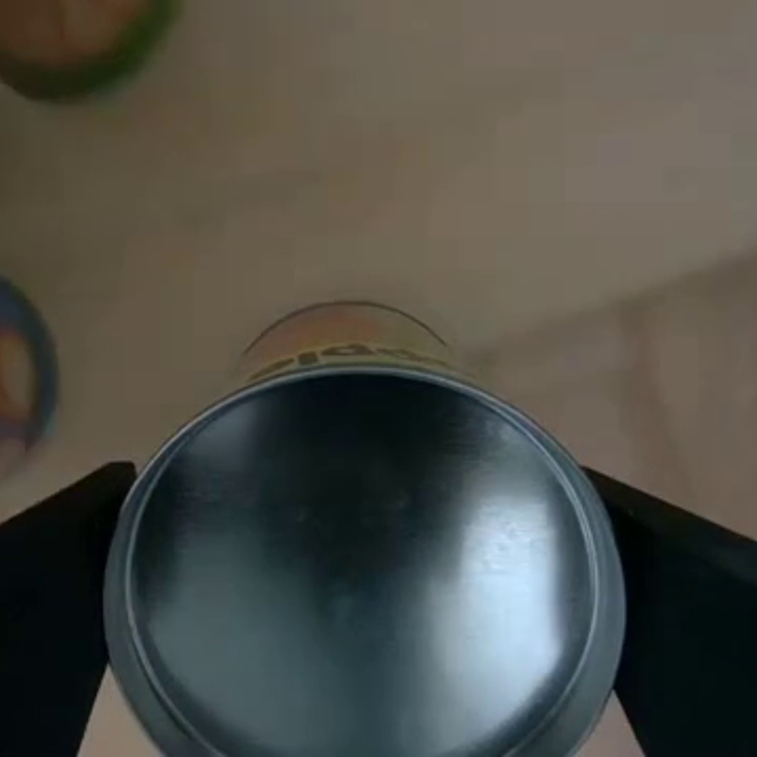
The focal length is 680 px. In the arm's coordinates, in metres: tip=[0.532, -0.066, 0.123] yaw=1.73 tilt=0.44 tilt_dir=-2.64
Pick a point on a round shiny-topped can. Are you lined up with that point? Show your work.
Round shiny-topped can: at (366, 598)
Spot straight below the gripper: (361, 503)
Offset right in the image ≈ 0.001 m
Offset up in the image ≈ -0.010 m
Image right, in the arm's axes = (cos(yaw), sin(yaw)) = (cos(1.73), sin(1.73)) = (-0.159, 0.987)
Image up, in the arm's axes = (-sin(yaw), cos(yaw)) = (-0.987, -0.159)
Move = offset right * image right + offset up * image up = 0.001 * (-0.159, 0.987) + (-0.010) * (-0.987, -0.159) = (0.010, 0.003) m
New position = tip + move = (0.532, -0.066) + (0.010, 0.003) = (0.542, -0.063) m
Distance to move = sqrt(0.010^2 + 0.003^2) = 0.010 m
Lined up (within 0.02 m)? 0.010 < 0.02, so yes
